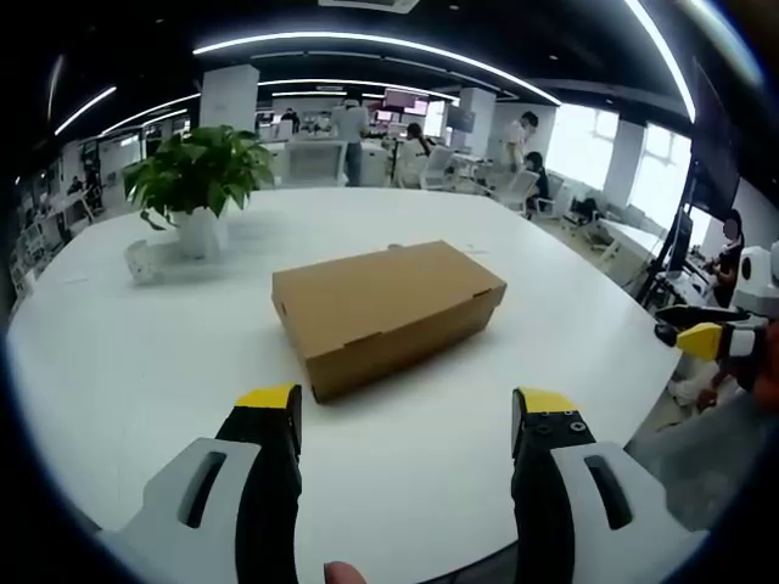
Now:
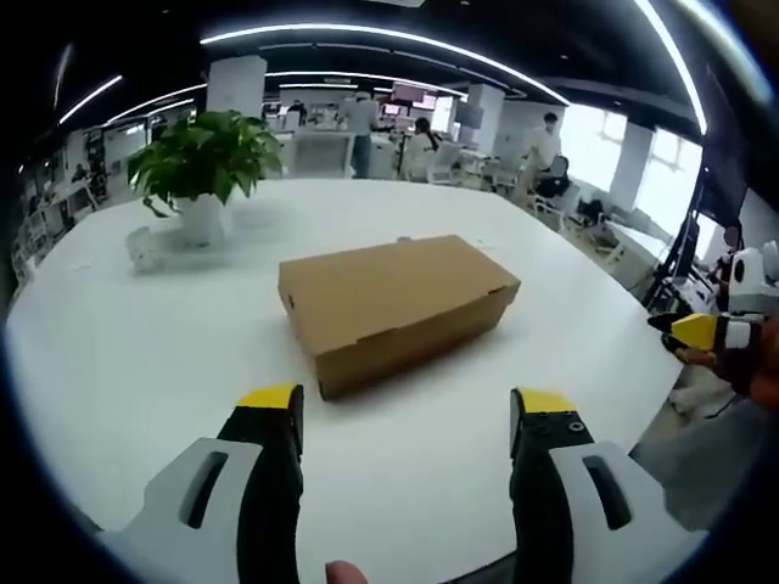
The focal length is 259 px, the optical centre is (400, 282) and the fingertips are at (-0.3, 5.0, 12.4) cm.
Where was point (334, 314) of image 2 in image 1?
[324, 321]
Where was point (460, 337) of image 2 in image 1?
[449, 340]
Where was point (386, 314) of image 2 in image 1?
[374, 319]
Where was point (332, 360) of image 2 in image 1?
[322, 365]
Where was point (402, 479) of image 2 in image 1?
[396, 477]
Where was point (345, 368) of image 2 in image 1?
[334, 372]
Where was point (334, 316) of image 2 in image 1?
[323, 323]
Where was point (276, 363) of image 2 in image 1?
[271, 368]
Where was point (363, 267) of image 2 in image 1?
[352, 275]
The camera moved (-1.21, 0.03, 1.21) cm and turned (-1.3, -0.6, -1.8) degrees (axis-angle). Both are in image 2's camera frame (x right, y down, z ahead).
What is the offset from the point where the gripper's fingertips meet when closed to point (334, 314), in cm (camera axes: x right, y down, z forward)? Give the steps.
In image 1: (324, 321)
Lens distortion: small
With the camera's turn undone = (324, 321) rotated by (1.3, 0.6, 1.8) degrees = (326, 313)
Shift in x = 326 - 334 = -8 px, too small to triangulate
Estimated depth: about 24.5 cm
Right of the camera: about -6.5 cm
Down from the camera: about 3.1 cm
From the fingertips = (right, down, depth) - fingertips = (-6.5, 3.1, 24.5) - (-0.3, 5.0, 12.4) = (-6.2, -1.9, 12.1) cm
Between the fingers? no
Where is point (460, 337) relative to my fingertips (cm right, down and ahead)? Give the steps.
In image 1: (449, 340)
Lens distortion: too large to triangulate
Estimated depth: about 34.1 cm
Right of the camera: about 8.2 cm
Down from the camera: about 7.5 cm
From the fingertips = (right, down, depth) - fingertips = (8.2, 7.5, 34.1) - (-0.3, 5.0, 12.4) = (8.5, 2.5, 21.7) cm
Between the fingers? no
